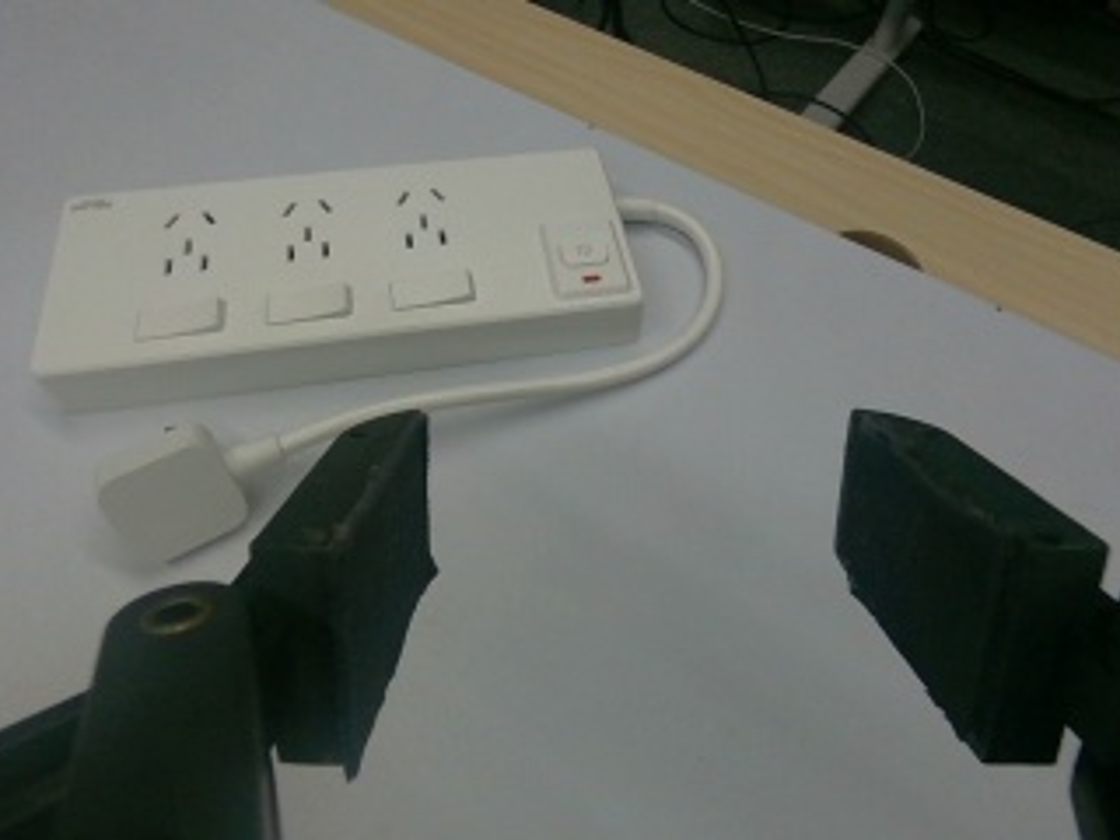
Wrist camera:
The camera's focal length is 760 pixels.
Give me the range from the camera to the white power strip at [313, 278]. From the lens, the white power strip at [313, 278] is about 27.9cm away.
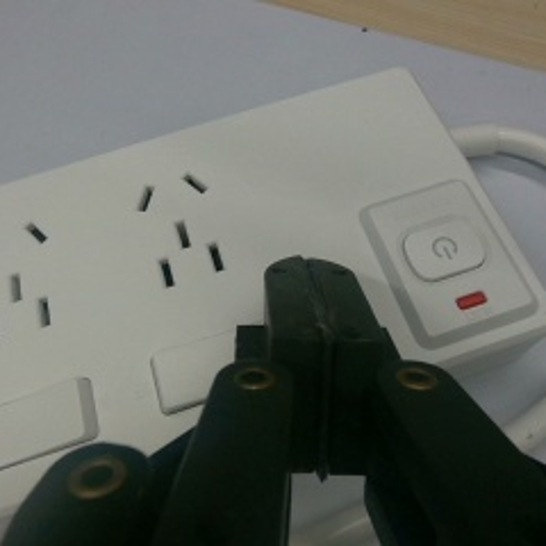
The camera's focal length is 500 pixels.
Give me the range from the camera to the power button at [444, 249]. From the lens, the power button at [444, 249] is about 11.6cm away.
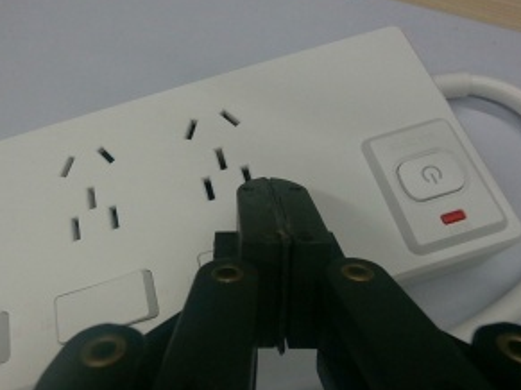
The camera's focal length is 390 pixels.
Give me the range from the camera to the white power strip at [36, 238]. From the lens, the white power strip at [36, 238] is about 12.3cm away.
